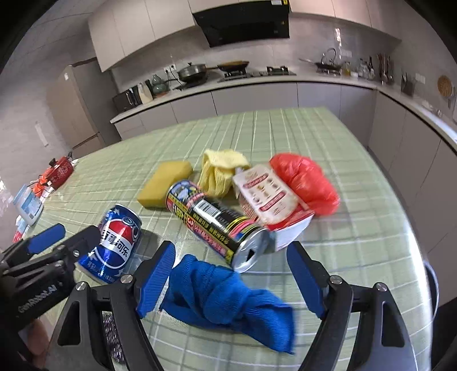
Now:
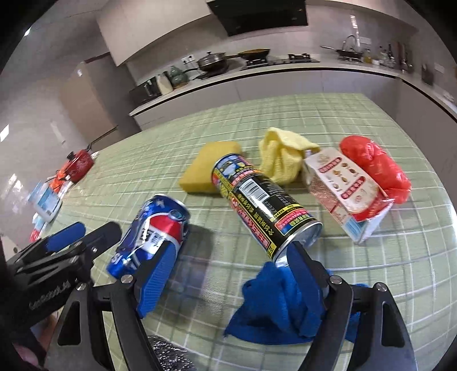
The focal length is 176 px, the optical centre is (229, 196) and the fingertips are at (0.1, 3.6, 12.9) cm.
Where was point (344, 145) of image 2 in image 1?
[272, 162]
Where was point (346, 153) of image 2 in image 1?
[274, 169]
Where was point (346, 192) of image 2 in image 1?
[265, 205]
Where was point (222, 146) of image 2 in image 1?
[175, 165]
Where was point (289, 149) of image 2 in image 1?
[220, 168]
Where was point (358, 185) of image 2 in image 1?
[278, 198]
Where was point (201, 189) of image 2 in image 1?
[152, 204]
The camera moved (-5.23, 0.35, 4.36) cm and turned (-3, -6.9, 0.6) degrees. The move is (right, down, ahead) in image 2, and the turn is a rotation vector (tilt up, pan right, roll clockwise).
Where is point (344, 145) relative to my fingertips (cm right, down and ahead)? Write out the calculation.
In image 1: (272, 162)
Lens distortion: too large to triangulate
Depth ~ 16.5 cm
Right of the camera ~ 13.3 cm
Down from the camera ~ -5.9 cm
Offset = (right, down, depth) - fingertips = (13.3, -5.9, 16.5) - (0.1, 3.6, 12.9) = (13.2, -9.5, 3.6) cm
Between the fingers? no
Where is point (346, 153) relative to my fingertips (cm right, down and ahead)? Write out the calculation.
In image 1: (274, 169)
Lens distortion: too large to triangulate
Depth ~ 16.3 cm
Right of the camera ~ 13.3 cm
Down from the camera ~ -4.9 cm
Offset = (right, down, depth) - fingertips = (13.3, -4.9, 16.3) - (0.1, 3.6, 12.9) = (13.2, -8.5, 3.4) cm
Between the fingers? no
